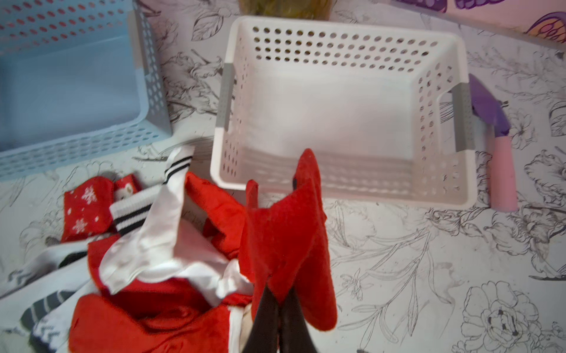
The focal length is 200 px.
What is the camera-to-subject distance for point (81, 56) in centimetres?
33.8

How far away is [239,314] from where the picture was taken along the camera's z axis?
23.2 centimetres

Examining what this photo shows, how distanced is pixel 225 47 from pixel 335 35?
184mm

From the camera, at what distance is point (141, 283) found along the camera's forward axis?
0.760 feet

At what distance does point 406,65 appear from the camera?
0.30m

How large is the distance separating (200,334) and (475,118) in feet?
1.59

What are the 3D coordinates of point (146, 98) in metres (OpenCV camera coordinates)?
(-0.157, -0.083, 0.238)

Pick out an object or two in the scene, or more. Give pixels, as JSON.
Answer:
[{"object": "red sock", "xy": [285, 231]}, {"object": "white basket", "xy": [383, 195]}]

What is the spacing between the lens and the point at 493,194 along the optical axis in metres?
0.29

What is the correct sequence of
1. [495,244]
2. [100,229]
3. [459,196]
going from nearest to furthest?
[459,196] → [100,229] → [495,244]

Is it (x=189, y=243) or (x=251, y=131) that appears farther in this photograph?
(x=251, y=131)

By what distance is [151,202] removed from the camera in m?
0.28

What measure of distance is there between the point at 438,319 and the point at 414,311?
0.111 feet

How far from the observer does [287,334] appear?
6.2 centimetres

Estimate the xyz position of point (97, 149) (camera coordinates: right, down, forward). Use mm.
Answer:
(-256, -31, 282)

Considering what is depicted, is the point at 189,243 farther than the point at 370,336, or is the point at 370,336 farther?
the point at 370,336

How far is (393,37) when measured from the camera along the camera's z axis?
0.27 metres

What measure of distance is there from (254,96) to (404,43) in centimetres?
22.4
